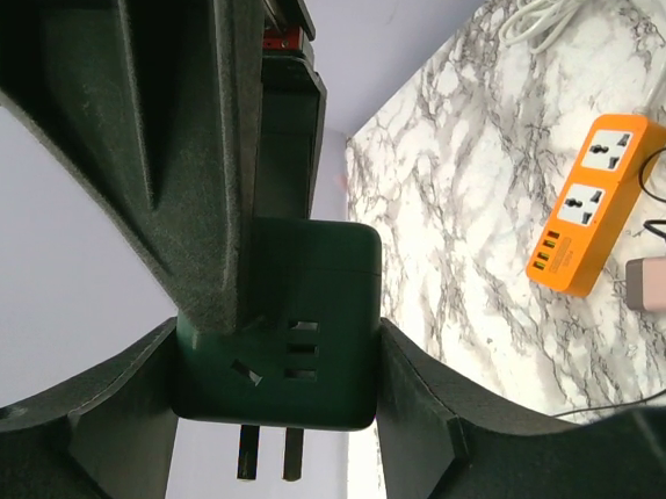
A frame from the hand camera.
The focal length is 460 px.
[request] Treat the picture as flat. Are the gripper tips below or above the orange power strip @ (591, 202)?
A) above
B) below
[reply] B)
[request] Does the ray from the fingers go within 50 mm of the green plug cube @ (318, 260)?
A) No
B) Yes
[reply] B)
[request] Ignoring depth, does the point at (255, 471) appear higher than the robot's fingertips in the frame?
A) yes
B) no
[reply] B)
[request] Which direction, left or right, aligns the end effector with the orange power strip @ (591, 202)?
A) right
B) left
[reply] A)
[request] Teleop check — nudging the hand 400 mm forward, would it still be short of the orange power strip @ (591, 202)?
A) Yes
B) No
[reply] B)
